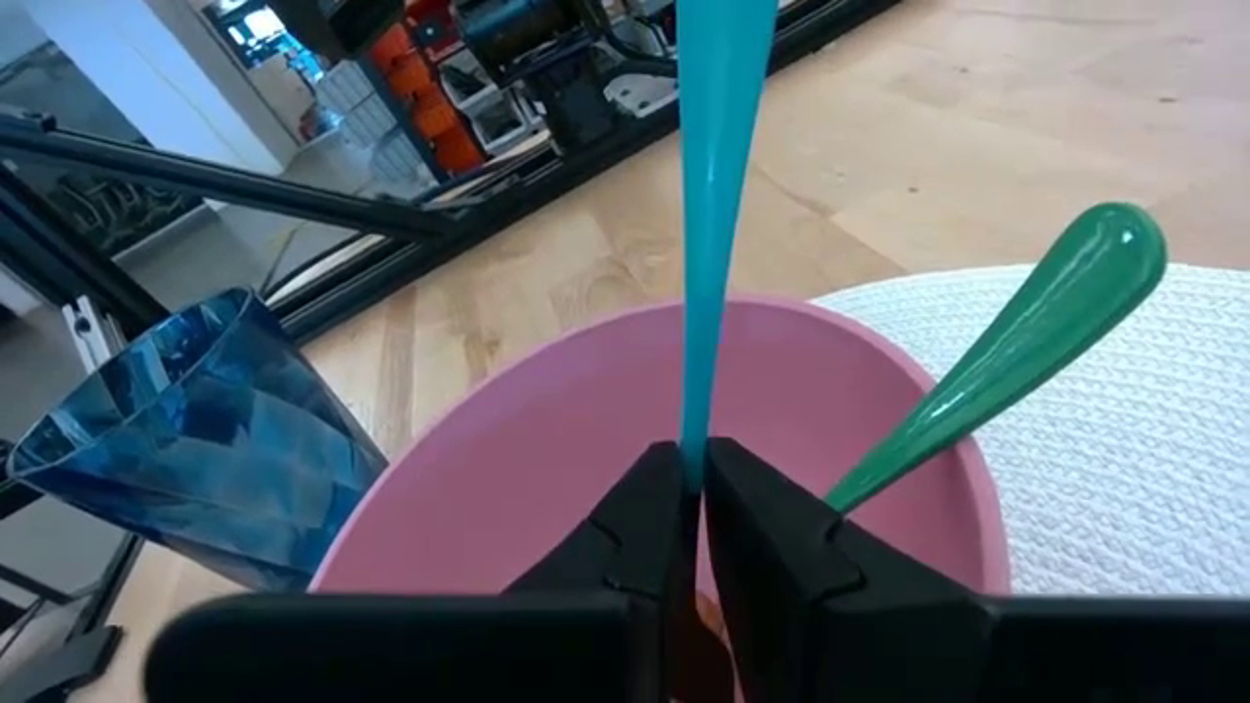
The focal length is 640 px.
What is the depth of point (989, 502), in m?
0.10
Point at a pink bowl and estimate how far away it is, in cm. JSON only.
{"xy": [489, 487], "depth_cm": 18.2}
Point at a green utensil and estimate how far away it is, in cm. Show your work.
Pixel: (997, 352)
Edges: (876, 493), (1151, 218)
Apparent size = √((1151 - 876)² + (493 - 218)²) = 389 px
Physical size ≈ 5.8 cm
Depth = focal length · physical size / apparent size = 640 · 5.8 / 389 = 9.5 cm
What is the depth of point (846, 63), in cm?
43.2
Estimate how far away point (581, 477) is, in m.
0.19
